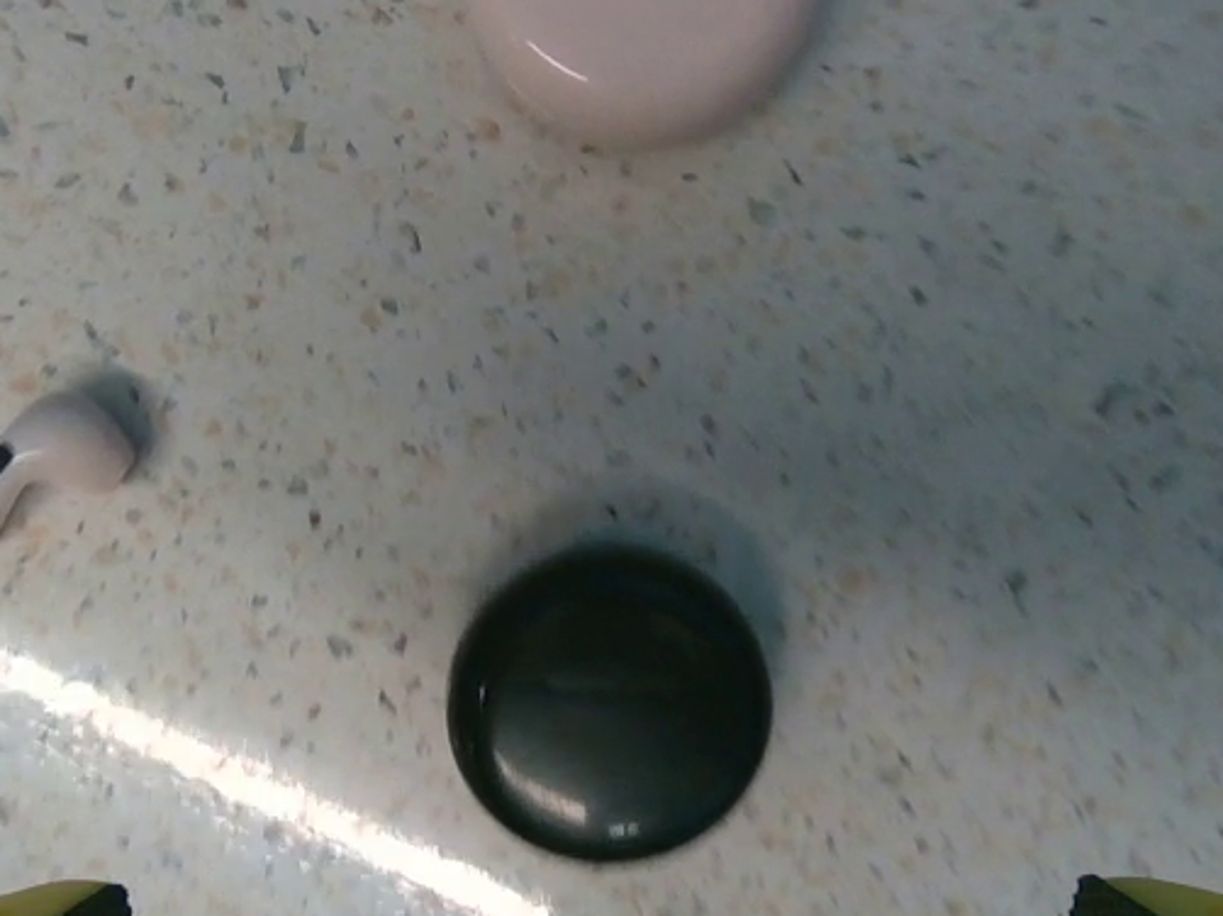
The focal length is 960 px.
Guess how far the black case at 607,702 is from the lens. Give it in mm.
137 mm
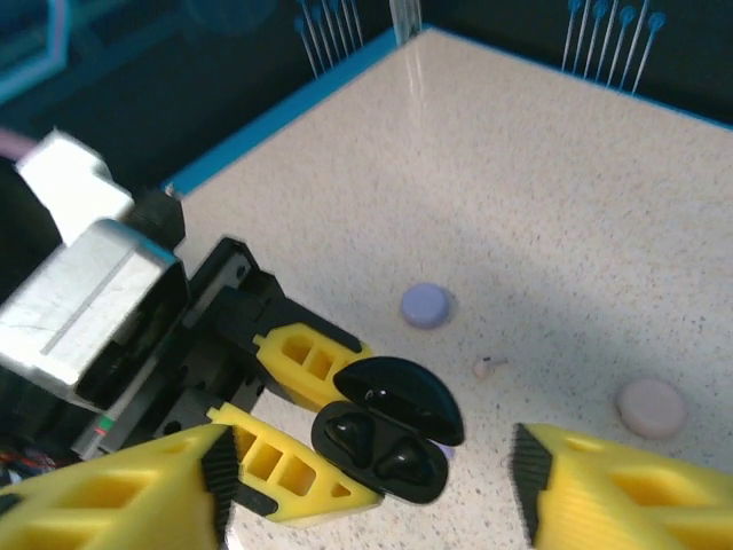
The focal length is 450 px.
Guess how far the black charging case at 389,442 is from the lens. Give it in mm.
148 mm
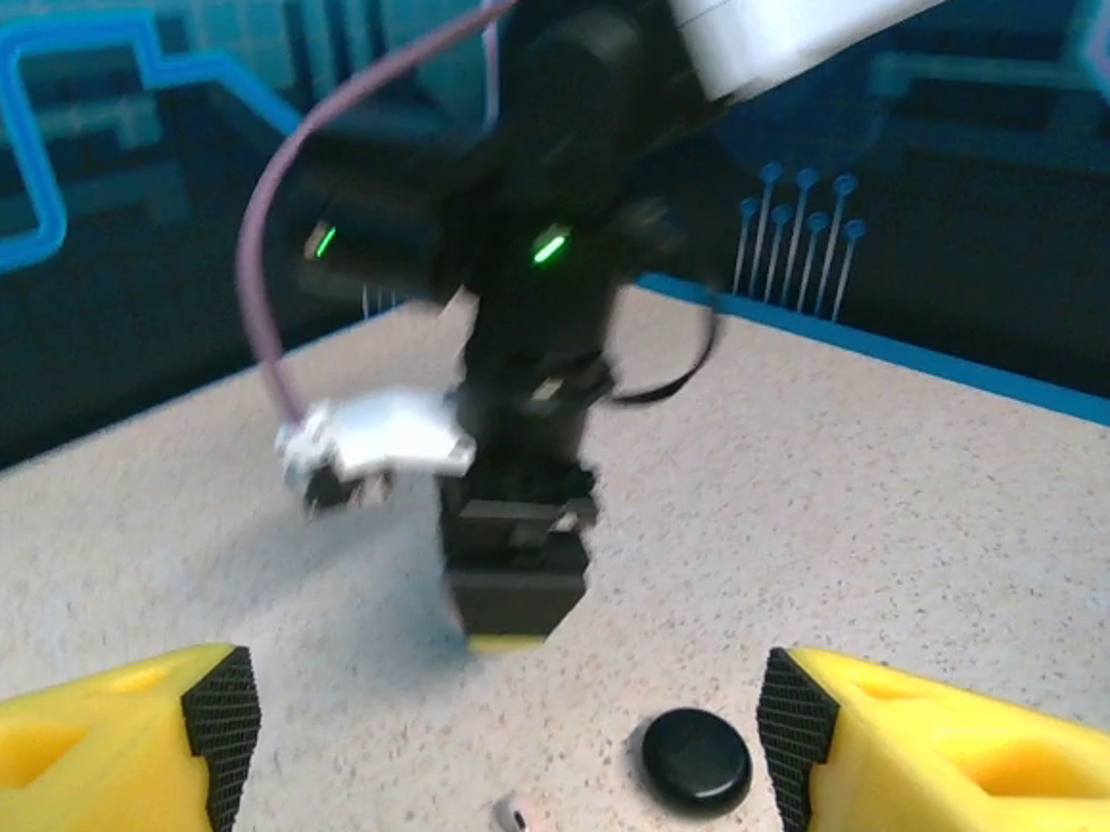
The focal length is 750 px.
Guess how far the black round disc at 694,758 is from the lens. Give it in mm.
327 mm
